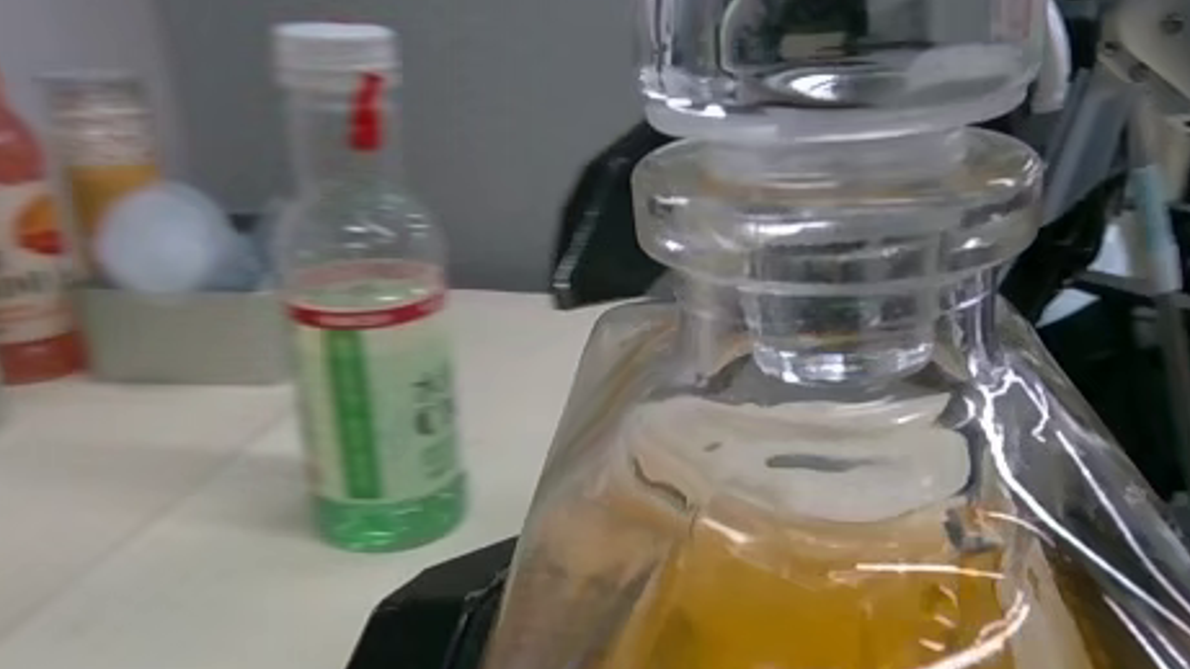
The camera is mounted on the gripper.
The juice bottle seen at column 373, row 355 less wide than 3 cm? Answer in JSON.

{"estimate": false}

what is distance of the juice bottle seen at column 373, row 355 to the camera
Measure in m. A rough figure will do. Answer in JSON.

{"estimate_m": 0.38}

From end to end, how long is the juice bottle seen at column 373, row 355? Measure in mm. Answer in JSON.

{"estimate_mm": 196}

